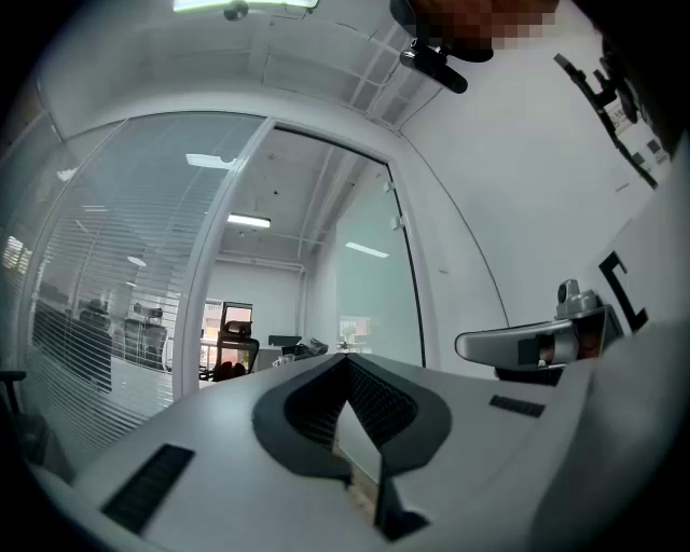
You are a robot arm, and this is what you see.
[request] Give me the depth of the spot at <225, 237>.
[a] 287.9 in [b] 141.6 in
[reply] [b] 141.6 in
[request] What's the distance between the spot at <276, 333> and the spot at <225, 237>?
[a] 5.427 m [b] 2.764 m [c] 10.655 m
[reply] [b] 2.764 m
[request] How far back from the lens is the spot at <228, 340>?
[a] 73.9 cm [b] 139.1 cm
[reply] [b] 139.1 cm
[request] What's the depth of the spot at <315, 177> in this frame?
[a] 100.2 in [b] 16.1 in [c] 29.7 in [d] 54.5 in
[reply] [a] 100.2 in
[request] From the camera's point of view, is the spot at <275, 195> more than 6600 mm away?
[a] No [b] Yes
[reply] [a] No
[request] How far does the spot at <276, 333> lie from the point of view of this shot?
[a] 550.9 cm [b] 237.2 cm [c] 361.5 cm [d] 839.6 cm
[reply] [c] 361.5 cm
